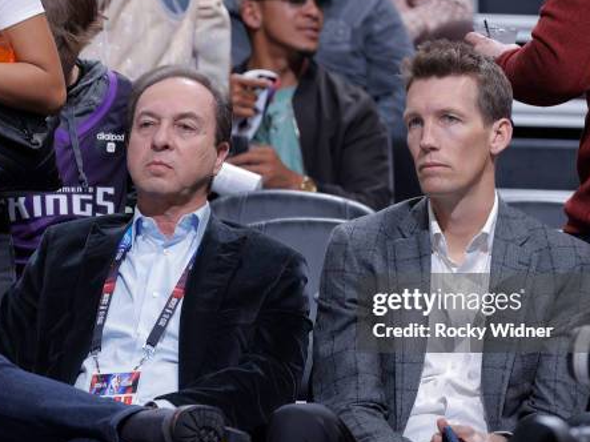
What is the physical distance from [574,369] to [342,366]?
8.05 ft

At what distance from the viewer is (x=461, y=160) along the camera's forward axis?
657 centimetres

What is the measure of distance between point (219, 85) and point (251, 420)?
1213 mm

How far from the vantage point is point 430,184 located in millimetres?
6517

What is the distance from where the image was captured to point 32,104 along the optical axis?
23.5ft

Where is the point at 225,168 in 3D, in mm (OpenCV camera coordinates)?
(-219, -166, 9227)

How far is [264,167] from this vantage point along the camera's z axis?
390 inches

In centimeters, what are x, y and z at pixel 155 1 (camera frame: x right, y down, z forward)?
(-47, -73, 978)

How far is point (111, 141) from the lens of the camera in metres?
8.08

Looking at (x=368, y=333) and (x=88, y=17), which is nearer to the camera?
(x=368, y=333)

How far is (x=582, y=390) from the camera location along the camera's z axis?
6331 mm

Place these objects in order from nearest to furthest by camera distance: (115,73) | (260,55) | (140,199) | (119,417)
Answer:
1. (119,417)
2. (140,199)
3. (115,73)
4. (260,55)

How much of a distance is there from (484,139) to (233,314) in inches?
27.4

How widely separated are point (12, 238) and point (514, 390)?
2023 millimetres

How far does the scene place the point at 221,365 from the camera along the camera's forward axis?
21.4ft

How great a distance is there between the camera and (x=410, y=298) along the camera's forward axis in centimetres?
646

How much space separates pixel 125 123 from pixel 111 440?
81.8 inches

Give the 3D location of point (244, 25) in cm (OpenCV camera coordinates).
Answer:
(-19, -74, 1111)

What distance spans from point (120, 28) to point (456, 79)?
3.07 meters

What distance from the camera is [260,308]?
6.67 metres

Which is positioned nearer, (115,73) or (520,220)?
(520,220)

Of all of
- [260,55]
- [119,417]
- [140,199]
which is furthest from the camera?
[260,55]

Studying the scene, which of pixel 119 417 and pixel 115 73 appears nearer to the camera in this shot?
pixel 119 417
